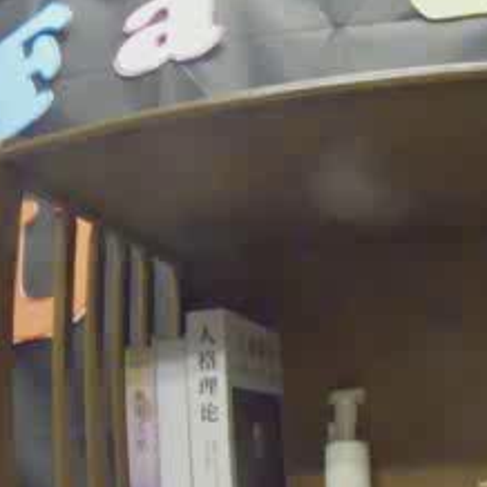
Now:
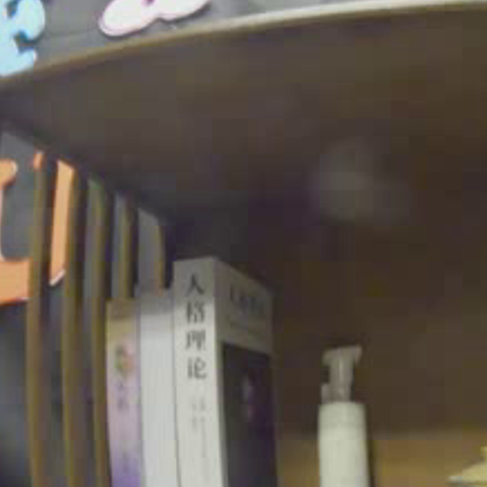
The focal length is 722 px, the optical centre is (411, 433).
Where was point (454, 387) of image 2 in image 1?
[453, 424]
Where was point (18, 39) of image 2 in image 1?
[36, 78]
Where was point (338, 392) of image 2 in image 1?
[343, 431]
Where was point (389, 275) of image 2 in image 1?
[391, 319]
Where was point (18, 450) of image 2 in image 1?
[45, 483]
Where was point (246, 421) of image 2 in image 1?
[257, 459]
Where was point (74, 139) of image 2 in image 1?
[91, 199]
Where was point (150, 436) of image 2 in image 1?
[167, 474]
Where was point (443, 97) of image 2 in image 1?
[430, 157]
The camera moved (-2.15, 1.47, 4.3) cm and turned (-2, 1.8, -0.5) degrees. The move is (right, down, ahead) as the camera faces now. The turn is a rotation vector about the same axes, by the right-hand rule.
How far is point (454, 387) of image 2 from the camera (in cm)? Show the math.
Same point in image 1: (453, 424)
Lens distortion: too large to triangulate
Depth ~ 66.7 cm
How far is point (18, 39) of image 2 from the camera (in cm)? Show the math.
Same point in image 1: (36, 78)
Lens distortion: too large to triangulate
Depth ~ 99.6 cm
